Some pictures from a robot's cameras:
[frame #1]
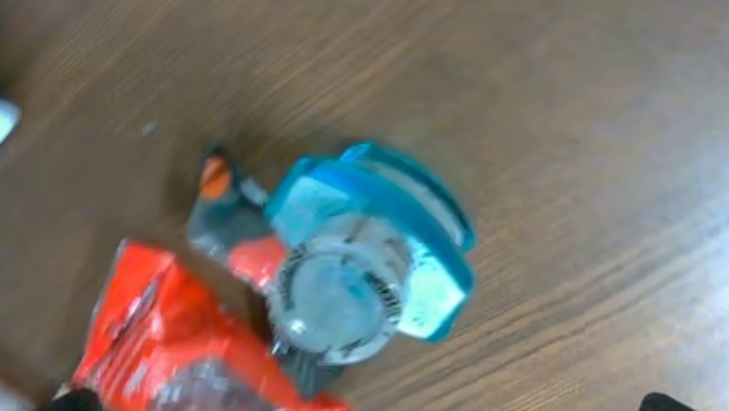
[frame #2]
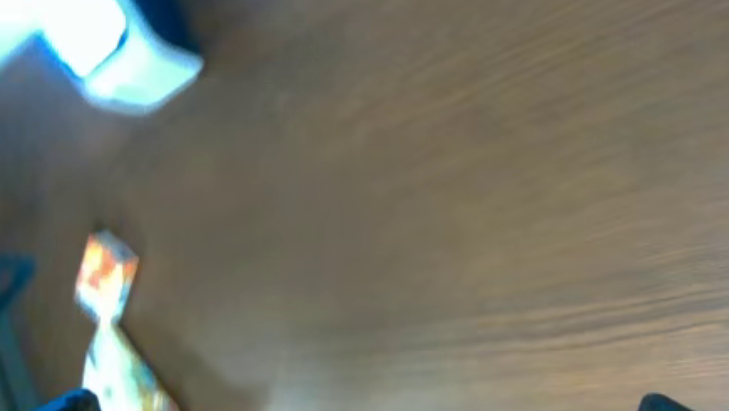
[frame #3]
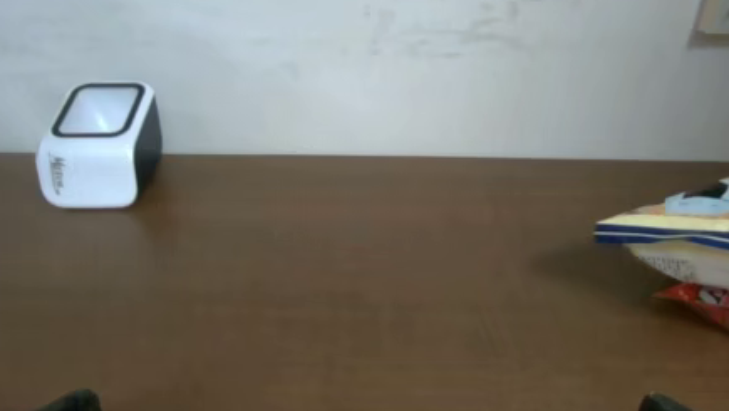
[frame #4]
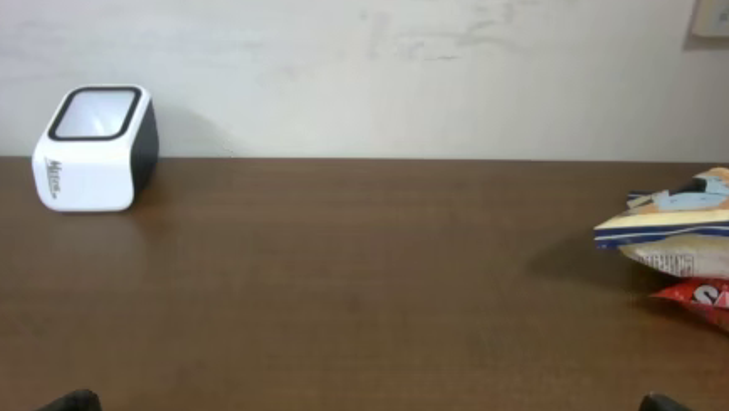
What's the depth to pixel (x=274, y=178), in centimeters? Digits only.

58.3

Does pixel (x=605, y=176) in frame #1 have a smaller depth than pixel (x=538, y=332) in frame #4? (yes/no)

yes

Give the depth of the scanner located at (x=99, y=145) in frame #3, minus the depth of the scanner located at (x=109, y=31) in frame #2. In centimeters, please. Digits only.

7.2

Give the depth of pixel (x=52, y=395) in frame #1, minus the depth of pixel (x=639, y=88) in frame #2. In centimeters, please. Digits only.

4.9

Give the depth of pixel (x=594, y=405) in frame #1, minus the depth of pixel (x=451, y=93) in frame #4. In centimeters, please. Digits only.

-30.1

